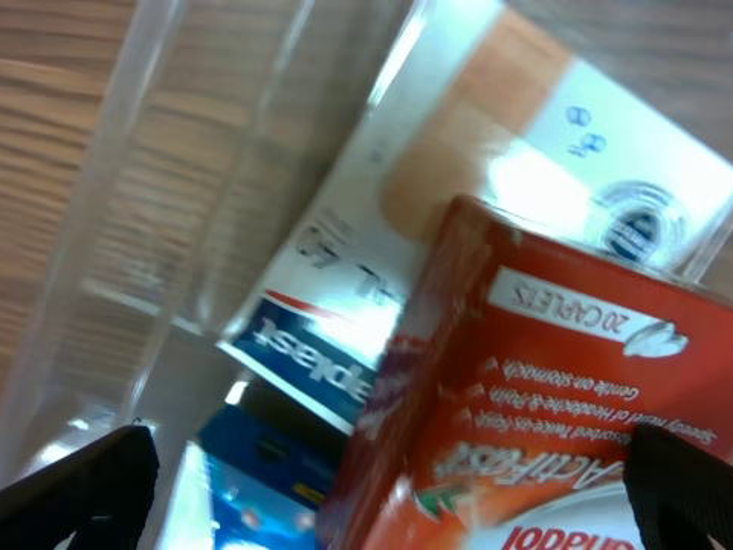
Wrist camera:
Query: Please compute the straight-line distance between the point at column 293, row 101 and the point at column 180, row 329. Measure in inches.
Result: 3.4 in
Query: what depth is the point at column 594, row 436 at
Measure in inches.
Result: 3.5 in
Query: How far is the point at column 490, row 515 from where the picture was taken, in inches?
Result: 3.7 in
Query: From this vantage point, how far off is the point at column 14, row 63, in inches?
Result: 6.4 in
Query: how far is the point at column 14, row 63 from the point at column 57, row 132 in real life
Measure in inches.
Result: 1.0 in
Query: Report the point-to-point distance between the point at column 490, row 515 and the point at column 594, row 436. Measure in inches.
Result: 1.0 in
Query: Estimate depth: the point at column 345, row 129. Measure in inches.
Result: 6.0 in
